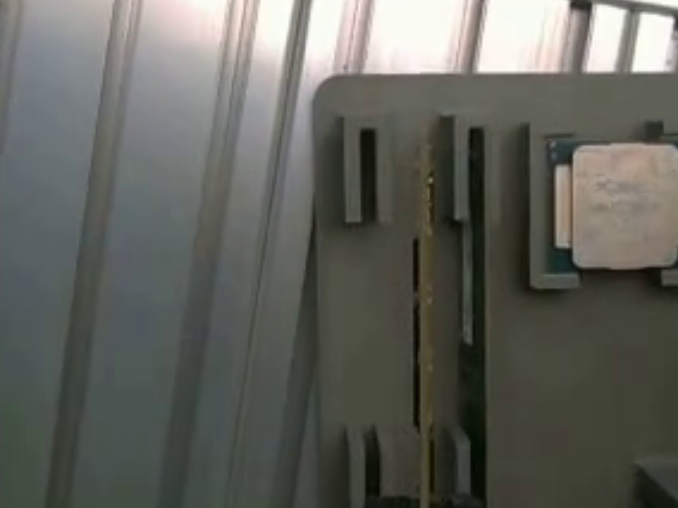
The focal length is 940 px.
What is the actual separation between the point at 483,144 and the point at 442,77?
0.038 metres

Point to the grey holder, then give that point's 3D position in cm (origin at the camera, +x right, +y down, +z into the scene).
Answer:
(624,397), at (10.5, 5.2, 34.3)

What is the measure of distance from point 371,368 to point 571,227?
86 mm

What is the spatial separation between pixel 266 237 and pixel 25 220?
8.4 centimetres

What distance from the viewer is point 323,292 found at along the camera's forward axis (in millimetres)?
334

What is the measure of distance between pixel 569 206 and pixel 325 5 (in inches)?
4.38

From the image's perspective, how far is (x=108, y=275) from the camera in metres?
0.337

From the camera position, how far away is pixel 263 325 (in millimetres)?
341

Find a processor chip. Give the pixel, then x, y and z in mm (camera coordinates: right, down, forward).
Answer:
[624, 206], at (99, -17, 322)

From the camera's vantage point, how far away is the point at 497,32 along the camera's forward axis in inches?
13.14

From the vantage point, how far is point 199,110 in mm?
333

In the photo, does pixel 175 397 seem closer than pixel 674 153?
No

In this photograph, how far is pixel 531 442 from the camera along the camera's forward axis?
34.3 centimetres

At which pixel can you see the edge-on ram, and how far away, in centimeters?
[430,313], 33.5 centimeters

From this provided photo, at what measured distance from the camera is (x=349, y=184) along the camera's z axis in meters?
0.312

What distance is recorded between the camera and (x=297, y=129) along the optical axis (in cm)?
33.5

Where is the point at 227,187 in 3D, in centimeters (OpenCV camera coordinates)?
(-3.9, -2.4, 33.6)

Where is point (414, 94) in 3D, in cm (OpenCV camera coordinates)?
(2.7, -5.7, 32.9)

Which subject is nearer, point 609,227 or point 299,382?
point 609,227
